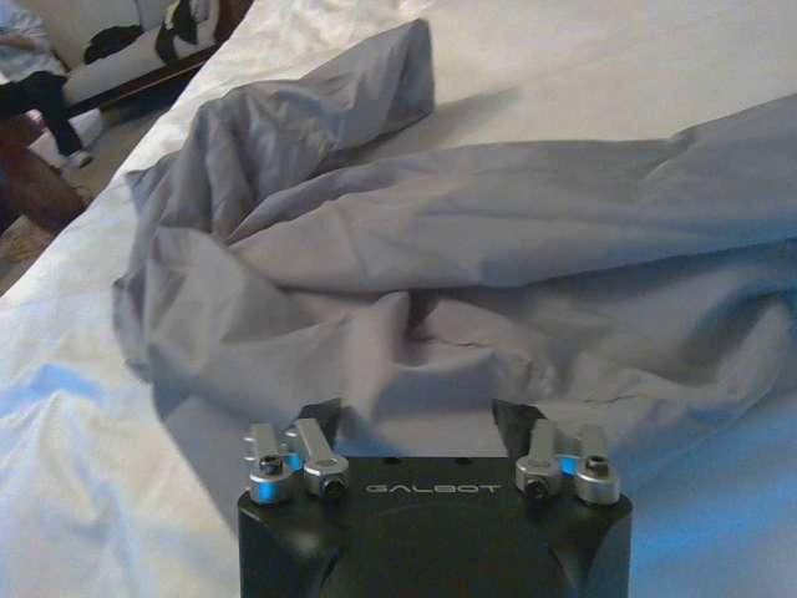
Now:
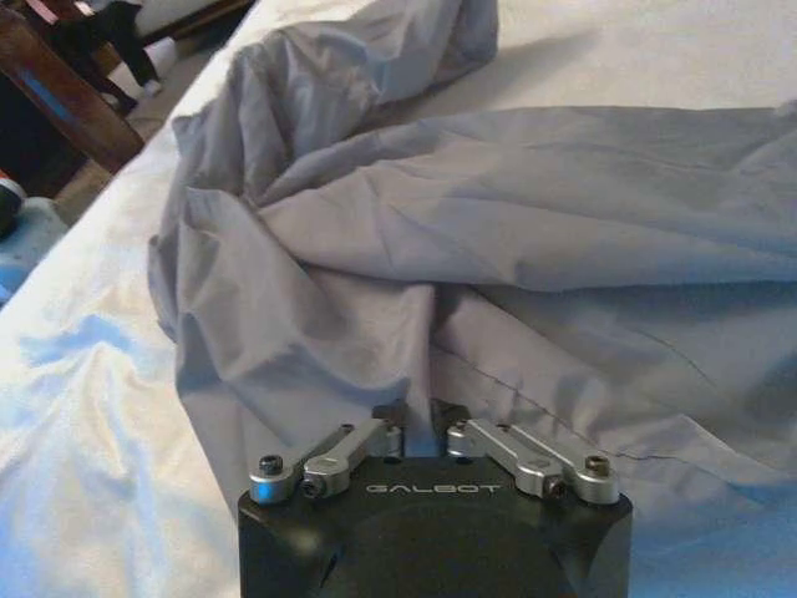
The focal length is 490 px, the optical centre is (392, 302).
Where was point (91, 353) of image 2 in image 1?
[47, 403]
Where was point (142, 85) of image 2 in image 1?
[67, 154]
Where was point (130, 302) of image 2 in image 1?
[90, 347]
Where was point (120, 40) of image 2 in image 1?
[43, 111]
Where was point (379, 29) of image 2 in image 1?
[331, 85]
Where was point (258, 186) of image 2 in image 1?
[227, 224]
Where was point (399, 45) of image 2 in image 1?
[352, 98]
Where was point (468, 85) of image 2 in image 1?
[413, 133]
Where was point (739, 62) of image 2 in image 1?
[634, 108]
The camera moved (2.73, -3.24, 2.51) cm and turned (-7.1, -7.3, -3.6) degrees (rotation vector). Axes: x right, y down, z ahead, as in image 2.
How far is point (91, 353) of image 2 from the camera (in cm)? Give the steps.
In image 1: (47, 403)
Lens distortion: small
Corrected for the turn = (47, 403) rotated by (7.1, 7.3, 3.6) degrees = (134, 318)
Disparity in x = 134 - 91 = 43 px
Pixels from centre = 134 - 392 = -258 px
Depth = (focal length * move right - pixels from centre * move ahead) / disparity = (490 * 2.73 - (-258) * 2.51) / 43 = (1337.7 - (-647.58)) / 43 = 1985.28 / 43 = 46.2 cm
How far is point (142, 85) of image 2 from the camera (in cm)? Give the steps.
In image 1: (67, 154)
Lens distortion: small
Corrected for the turn = (67, 154) rotated by (7.1, 7.3, 3.6) degrees = (149, 80)
Disparity in x = 149 - 142 = 7 px, too small to triangulate
Depth: about 337.5 cm
